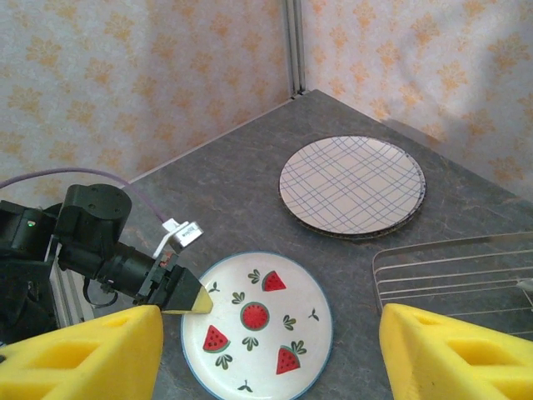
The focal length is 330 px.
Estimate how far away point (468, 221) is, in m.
0.549
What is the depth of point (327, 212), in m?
0.568
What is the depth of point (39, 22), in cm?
55.6
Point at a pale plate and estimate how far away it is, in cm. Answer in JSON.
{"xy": [241, 371], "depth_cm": 41.6}
